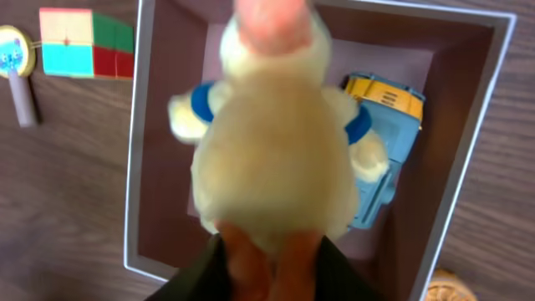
- What lateral offset separates the container seen at 433,47 from the gripper's fingertips?
a. 12 centimetres to the right b. 12 centimetres to the left
- a.
- How much does the wrist need to advance for the fingertips to be even with the container seen at 433,47?
a. 22 centimetres b. 8 centimetres c. 5 centimetres d. 14 centimetres
- d.
- Compute the up-down displacement of the container seen at 433,47 from the gripper's pointing axis in the gripper's own frame.
a. 6 centimetres down b. 6 centimetres up
- b.
